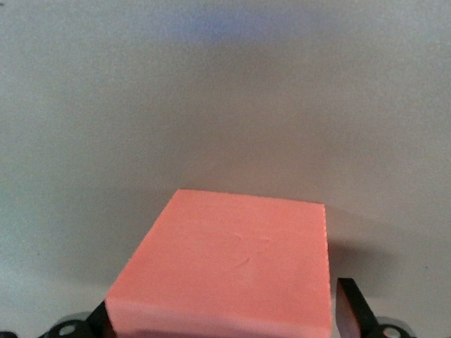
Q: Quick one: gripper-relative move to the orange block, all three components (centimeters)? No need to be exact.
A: Left: 0 centimeters, up: 3 centimeters and back: 7 centimeters.
